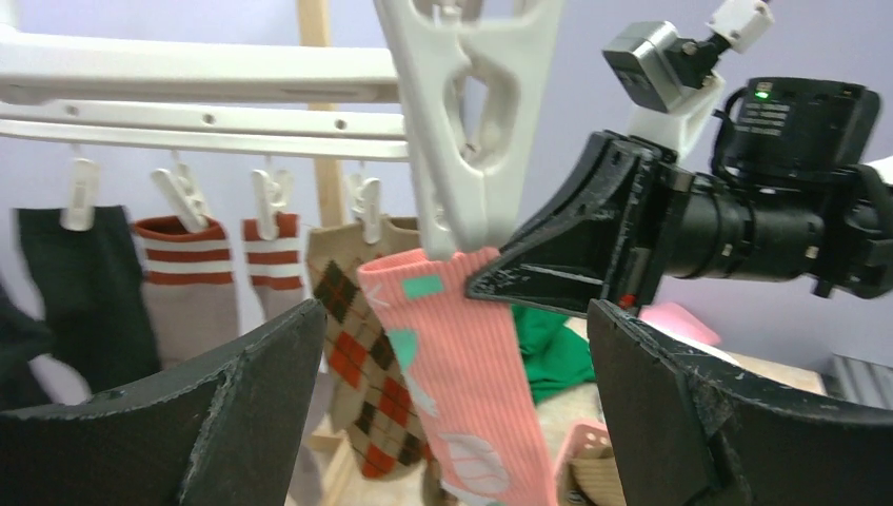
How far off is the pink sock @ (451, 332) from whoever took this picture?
0.285 m.
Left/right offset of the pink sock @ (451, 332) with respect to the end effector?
Left: 0.002 m.
